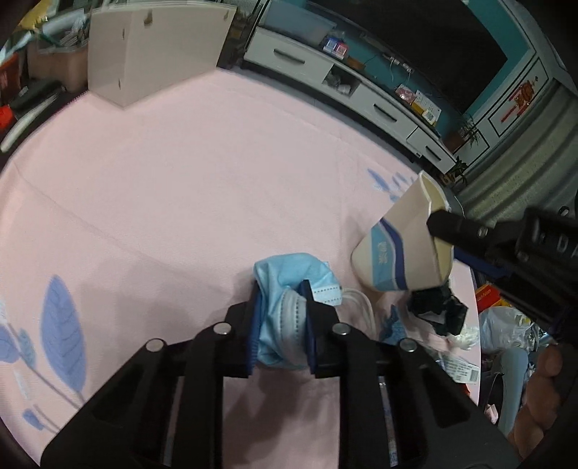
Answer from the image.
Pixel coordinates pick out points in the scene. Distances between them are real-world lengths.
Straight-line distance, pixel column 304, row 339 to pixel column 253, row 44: 1777 millimeters.
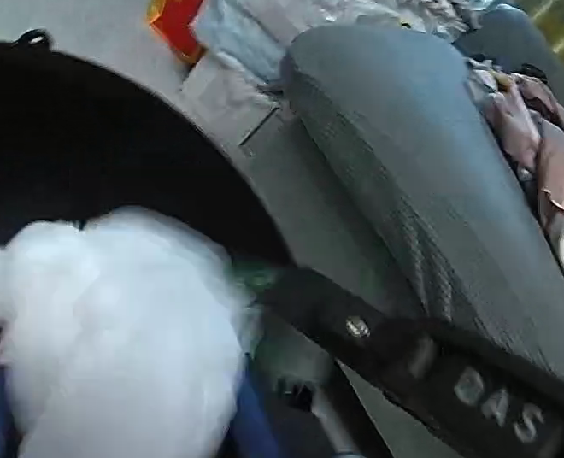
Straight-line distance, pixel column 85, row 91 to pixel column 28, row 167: 49 millimeters.
